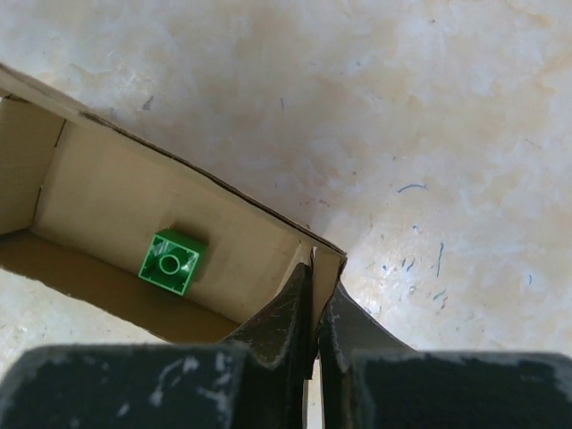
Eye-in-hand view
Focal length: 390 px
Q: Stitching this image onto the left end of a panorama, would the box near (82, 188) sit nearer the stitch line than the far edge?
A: no
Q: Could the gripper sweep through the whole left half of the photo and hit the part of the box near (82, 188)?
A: yes
